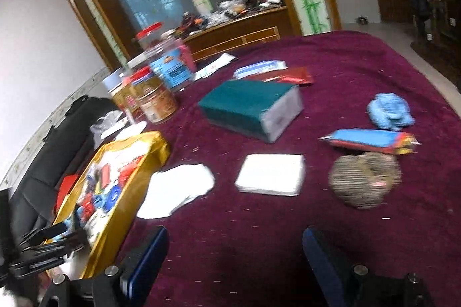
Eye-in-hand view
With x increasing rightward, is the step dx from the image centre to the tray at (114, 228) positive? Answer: no
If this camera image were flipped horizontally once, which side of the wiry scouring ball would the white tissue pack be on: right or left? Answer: right
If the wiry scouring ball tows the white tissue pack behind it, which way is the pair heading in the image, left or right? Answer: right
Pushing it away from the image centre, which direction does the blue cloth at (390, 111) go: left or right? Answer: right
